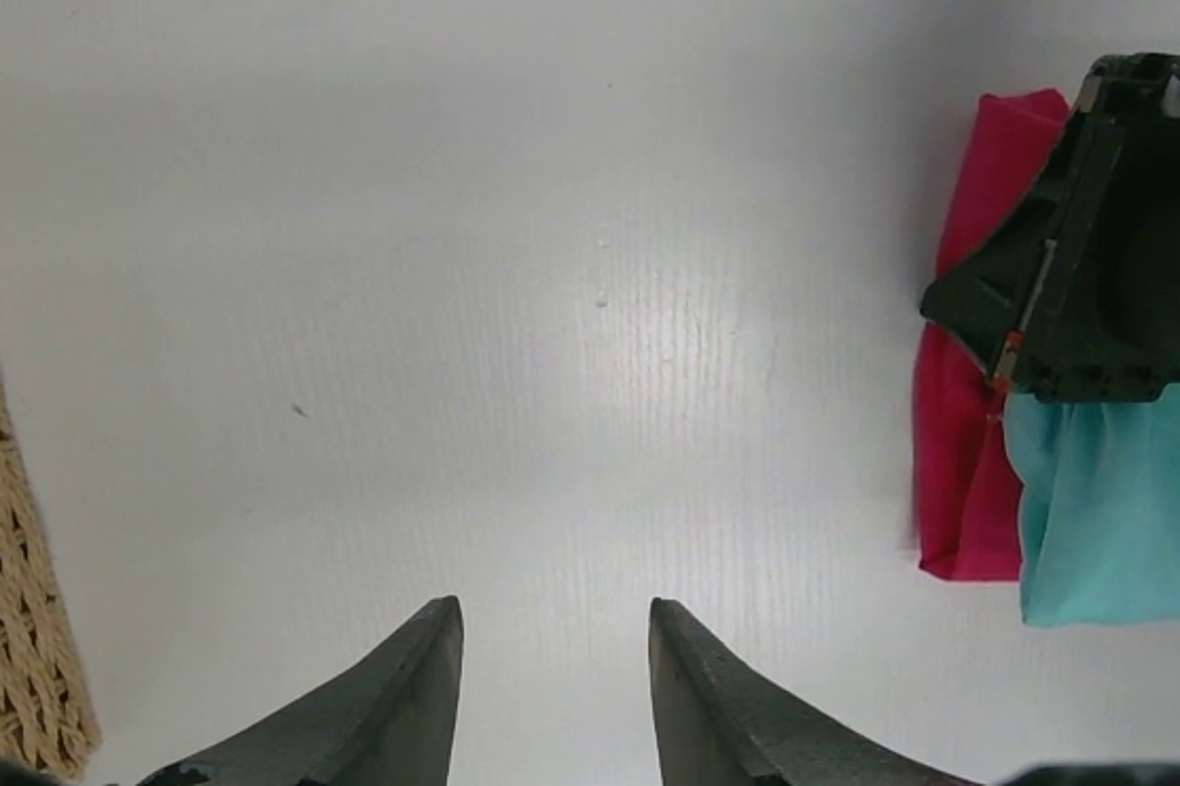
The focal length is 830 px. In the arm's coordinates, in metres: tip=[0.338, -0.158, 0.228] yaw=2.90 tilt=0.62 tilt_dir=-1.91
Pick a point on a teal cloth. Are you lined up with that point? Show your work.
Teal cloth: at (1130, 484)
Going straight down, the gripper lands at: (525, 424)
Gap right in the image ≈ 0.205 m
Gap up in the image ≈ -0.007 m
Image right, in the arm's axes = (cos(yaw), sin(yaw)) = (cos(2.90), sin(2.90)) = (-0.971, 0.239)
Image up, in the arm's axes = (-sin(yaw), cos(yaw)) = (-0.239, -0.971)
Move = gap right × image right + gap up × image up = 0.205 × (-0.971, 0.239) + (-0.007) × (-0.239, -0.971) = (-0.197, 0.056) m
Goal = tip + move = (0.338, -0.158) + (-0.197, 0.056) = (0.141, -0.102) m
Length of the move = √((-0.197)² + 0.056²) = 0.205 m
Lined up (within 0.02 m)? 0.205 ≥ 0.02, so no
